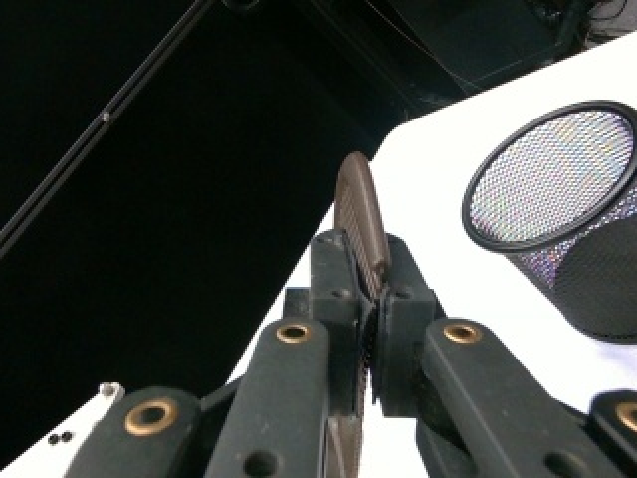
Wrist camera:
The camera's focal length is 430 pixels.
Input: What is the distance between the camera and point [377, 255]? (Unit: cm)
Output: Around 9.3 centimetres
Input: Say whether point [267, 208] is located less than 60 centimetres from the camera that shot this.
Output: Nope
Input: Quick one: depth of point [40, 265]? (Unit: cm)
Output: Around 108.5 centimetres
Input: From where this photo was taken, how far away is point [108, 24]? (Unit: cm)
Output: Around 113.2 centimetres
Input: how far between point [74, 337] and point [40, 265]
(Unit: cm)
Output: Around 20.6 centimetres
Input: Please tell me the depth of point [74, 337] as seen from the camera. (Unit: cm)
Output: Around 113.1 centimetres
